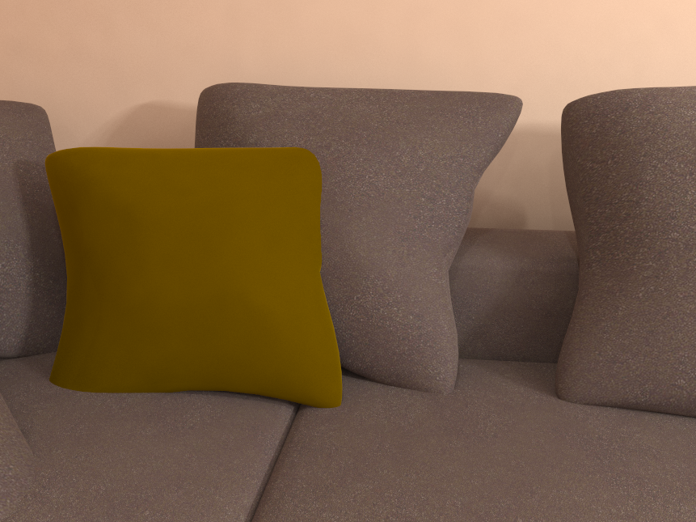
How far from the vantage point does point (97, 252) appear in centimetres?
134

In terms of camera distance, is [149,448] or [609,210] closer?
[149,448]

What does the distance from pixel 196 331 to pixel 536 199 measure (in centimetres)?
102

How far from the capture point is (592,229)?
1361 mm

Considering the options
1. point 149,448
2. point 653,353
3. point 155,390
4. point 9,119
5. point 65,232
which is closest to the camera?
point 149,448

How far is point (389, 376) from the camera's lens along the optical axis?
4.55ft

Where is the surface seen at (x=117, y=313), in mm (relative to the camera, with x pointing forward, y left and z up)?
(1301, 414, -94)

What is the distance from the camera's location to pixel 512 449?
1.14m

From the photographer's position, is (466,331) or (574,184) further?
(466,331)

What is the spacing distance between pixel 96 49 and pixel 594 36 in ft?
4.26

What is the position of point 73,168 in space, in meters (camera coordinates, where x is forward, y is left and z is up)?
(1.39, 0.53, 0.18)

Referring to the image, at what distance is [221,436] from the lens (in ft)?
3.97

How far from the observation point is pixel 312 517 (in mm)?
1012

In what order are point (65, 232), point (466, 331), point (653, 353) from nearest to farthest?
point (653, 353), point (65, 232), point (466, 331)

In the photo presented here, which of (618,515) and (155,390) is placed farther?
(155,390)

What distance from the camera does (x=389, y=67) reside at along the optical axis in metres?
1.84

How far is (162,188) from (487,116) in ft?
2.21

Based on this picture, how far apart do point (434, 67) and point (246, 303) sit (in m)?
0.88

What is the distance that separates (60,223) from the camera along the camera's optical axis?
1428 mm

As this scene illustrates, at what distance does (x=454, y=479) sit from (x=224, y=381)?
0.47 metres

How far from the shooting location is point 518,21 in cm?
176

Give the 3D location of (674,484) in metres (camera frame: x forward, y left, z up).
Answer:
(1.04, -0.47, -0.32)

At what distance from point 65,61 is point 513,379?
4.74 ft
